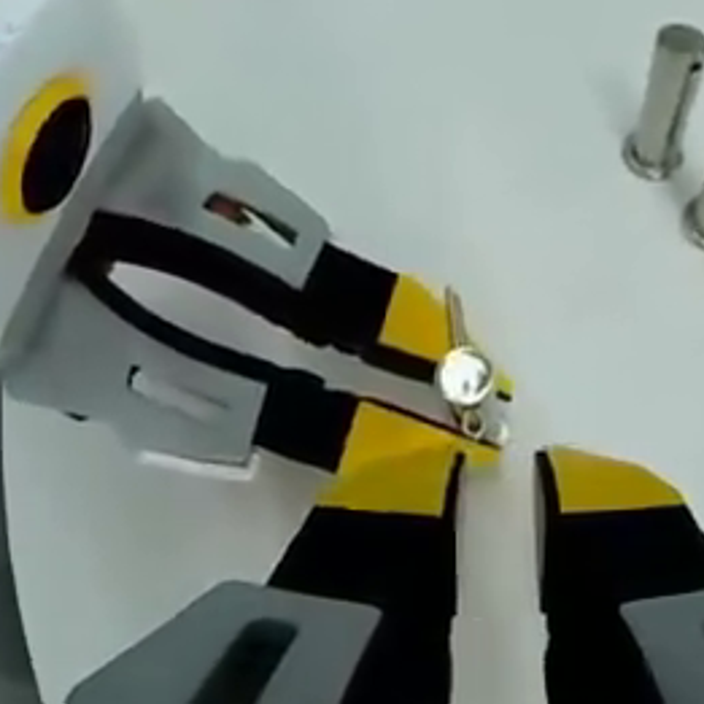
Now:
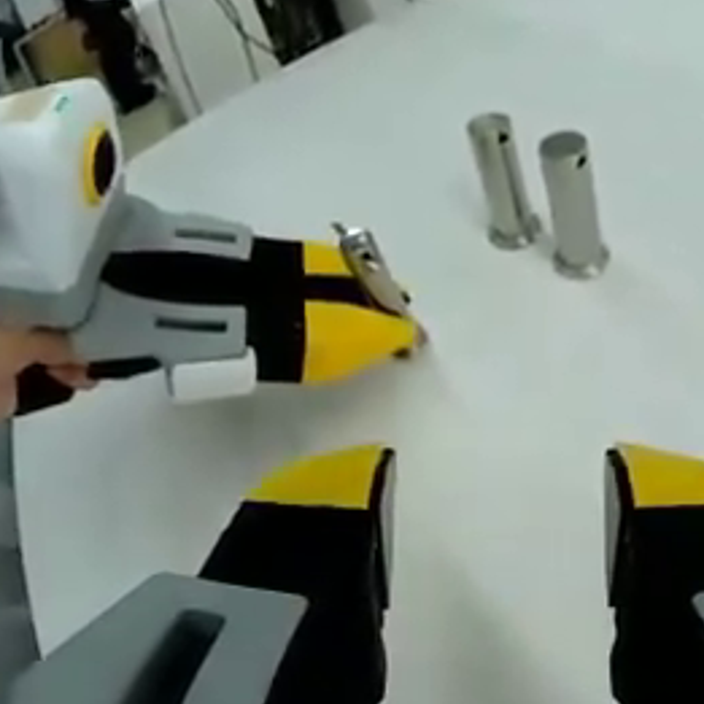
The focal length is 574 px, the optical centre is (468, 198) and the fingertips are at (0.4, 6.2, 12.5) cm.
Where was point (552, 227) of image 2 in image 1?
[703, 181]
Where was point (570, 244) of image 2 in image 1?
out of view
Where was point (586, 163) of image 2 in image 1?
out of view
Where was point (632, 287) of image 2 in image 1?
out of view
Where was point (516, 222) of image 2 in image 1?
[661, 150]
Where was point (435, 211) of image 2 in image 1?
[572, 91]
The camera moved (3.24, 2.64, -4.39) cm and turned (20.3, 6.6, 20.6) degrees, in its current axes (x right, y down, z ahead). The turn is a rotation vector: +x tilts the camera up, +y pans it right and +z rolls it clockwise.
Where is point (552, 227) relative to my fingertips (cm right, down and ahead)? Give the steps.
Match in image 1: (703, 181)
Lens distortion: too large to triangulate
Estimated depth: about 24.4 cm
Right of the camera = (x - centre x) * depth / focal length = (552 - 468) * 24.4 / 574 = 3.6 cm
Down from the camera = (y - centre y) * depth / focal length = (227 - 198) * 24.4 / 574 = 1.2 cm
From the fingertips = (right, down, depth) - fingertips = (3.6, 1.2, 24.4) - (0.4, 6.2, 12.5) = (3.2, -5.0, 11.9) cm
Is that point where the fingertips would close? no
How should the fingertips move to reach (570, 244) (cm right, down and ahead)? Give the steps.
Match in image 1: out of view, so can't triangulate
Estimated depth: about 23.9 cm
Right of the camera = (x - centre x) * depth / focal length = (570 - 468) * 23.9 / 574 = 4.2 cm
Down from the camera = (y - centre y) * depth / focal length = (244 - 198) * 23.9 / 574 = 1.9 cm
From the fingertips = (right, down, depth) - fingertips = (4.2, 1.9, 23.9) - (0.4, 6.2, 12.5) = (3.8, -4.3, 11.4) cm
Is that point where the fingertips would close? no
